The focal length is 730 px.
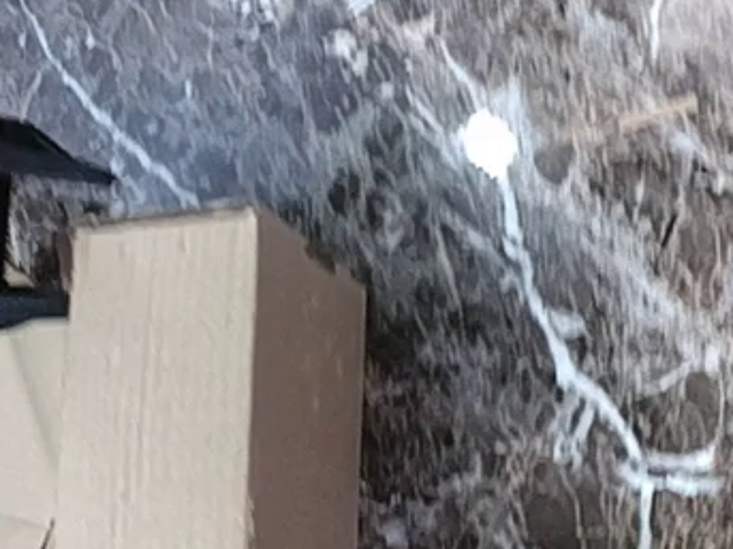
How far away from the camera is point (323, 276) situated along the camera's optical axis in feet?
0.751

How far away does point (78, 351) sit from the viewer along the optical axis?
19.0 centimetres

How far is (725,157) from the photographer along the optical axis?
23.4cm

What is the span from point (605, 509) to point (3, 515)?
0.962ft

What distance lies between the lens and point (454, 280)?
266 millimetres

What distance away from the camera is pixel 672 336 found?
230mm

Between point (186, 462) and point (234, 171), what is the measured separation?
0.173m

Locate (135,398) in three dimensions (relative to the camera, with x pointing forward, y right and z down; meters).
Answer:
(0.180, -0.059, 0.032)

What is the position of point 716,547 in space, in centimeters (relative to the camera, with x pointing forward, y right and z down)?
(20.7, 11.4, 8.8)

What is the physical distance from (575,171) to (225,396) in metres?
0.153

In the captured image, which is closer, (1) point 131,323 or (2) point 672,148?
(1) point 131,323

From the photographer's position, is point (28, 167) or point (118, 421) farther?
point (28, 167)

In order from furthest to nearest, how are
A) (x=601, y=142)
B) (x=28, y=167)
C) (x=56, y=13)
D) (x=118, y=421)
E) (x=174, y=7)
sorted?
(x=56, y=13) > (x=174, y=7) > (x=601, y=142) > (x=28, y=167) > (x=118, y=421)

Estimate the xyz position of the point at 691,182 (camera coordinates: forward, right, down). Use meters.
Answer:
(0.238, 0.113, -0.032)

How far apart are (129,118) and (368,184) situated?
0.145 meters

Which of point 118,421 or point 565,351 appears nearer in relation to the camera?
point 118,421

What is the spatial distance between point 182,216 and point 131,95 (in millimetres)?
200

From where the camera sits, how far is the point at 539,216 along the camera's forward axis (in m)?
0.258

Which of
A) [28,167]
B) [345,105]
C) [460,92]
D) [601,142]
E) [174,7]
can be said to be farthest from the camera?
[174,7]

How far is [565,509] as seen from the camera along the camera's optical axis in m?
0.231

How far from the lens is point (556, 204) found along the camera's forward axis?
0.256 meters

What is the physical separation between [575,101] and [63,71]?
0.952ft

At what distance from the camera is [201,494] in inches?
6.65
